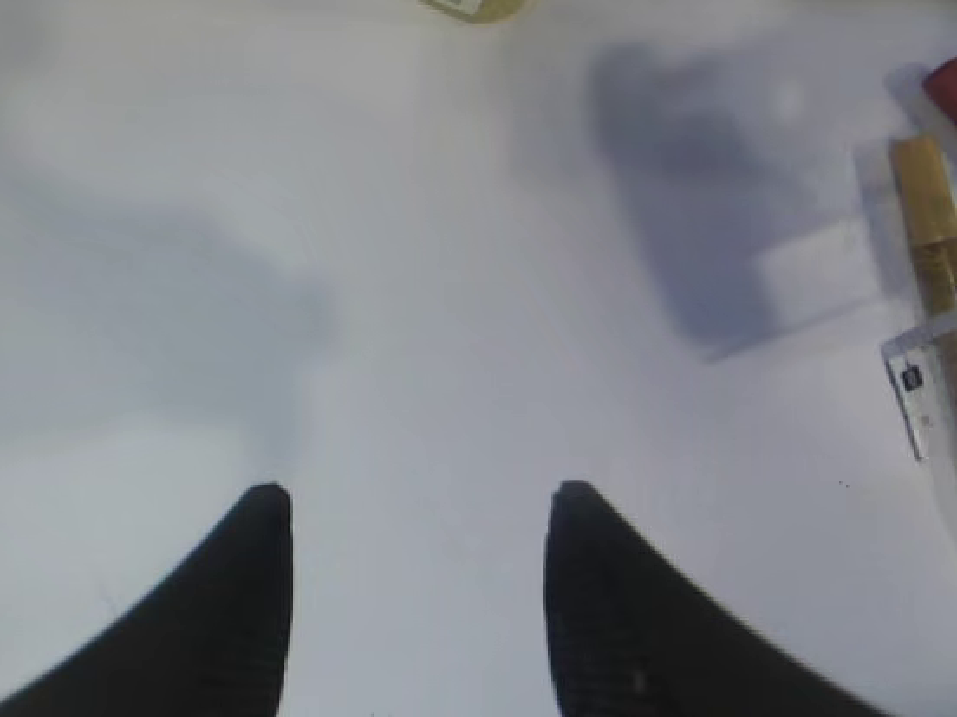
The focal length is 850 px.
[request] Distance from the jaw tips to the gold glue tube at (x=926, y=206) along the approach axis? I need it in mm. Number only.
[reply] 152
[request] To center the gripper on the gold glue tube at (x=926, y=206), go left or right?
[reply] right
